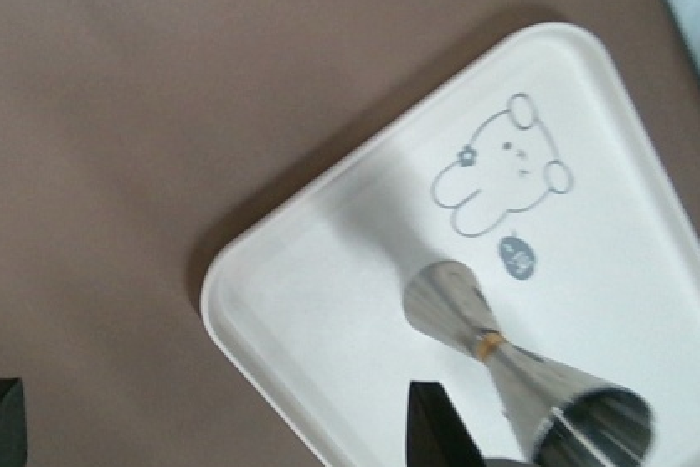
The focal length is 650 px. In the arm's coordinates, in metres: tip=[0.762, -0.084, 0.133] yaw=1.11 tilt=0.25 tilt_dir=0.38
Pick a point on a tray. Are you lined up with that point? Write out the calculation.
Tray: pixel (618, 201)
Spot straight below the gripper: (176, 236)
Offset right in the image ≈ 0.227 m
Offset up in the image ≈ 0.002 m
Image right, in the arm's axes = (cos(yaw), sin(yaw)) = (cos(1.11), sin(1.11)) = (0.445, 0.896)
Image up, in the arm's axes = (-sin(yaw), cos(yaw)) = (-0.896, 0.445)
Move = offset right × image right + offset up × image up = 0.227 × (0.445, 0.896) + 0.002 × (-0.896, 0.445) = (0.099, 0.204) m
New position = tip + move = (0.762, -0.084) + (0.099, 0.204) = (0.861, 0.120) m
Length of the move = √(0.099² + 0.204²) = 0.227 m
Lined up (within 0.02 m)? 0.227 ≥ 0.02, so no
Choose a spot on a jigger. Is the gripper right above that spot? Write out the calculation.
Jigger: pixel (521, 360)
Spot straight below the gripper: (176, 236)
Offset right in the image ≈ 0.127 m
Offset up in the image ≈ -0.034 m
Image right, in the arm's axes = (cos(yaw), sin(yaw)) = (cos(1.11), sin(1.11)) = (0.445, 0.896)
Image up, in the arm's axes = (-sin(yaw), cos(yaw)) = (-0.896, 0.445)
Move = offset right × image right + offset up × image up = 0.127 × (0.445, 0.896) + (-0.034) × (-0.896, 0.445) = (0.087, 0.099) m
New position = tip + move = (0.762, -0.084) + (0.087, 0.099) = (0.849, 0.015) m
Length of the move = √(0.087² + 0.099²) = 0.132 m
Lined up (within 0.02 m)? 0.132 ≥ 0.02, so no
